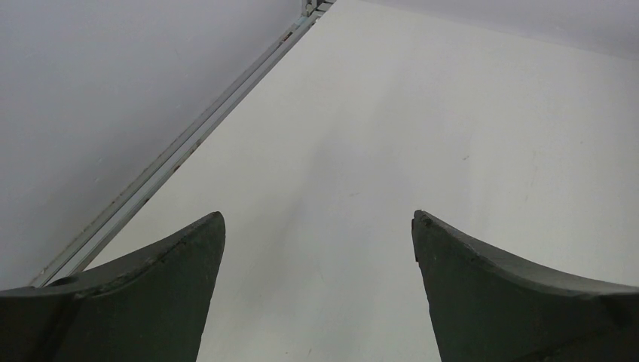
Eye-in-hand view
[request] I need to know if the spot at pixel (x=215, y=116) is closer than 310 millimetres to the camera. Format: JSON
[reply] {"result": false}
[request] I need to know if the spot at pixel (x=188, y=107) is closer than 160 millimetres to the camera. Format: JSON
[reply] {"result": false}
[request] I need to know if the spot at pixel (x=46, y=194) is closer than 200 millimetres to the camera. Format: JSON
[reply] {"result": false}
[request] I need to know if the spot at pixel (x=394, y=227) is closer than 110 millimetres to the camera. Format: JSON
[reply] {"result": false}
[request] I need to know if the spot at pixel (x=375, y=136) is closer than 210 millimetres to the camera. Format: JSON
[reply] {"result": false}
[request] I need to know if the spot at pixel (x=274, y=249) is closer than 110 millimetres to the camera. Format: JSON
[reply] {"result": false}
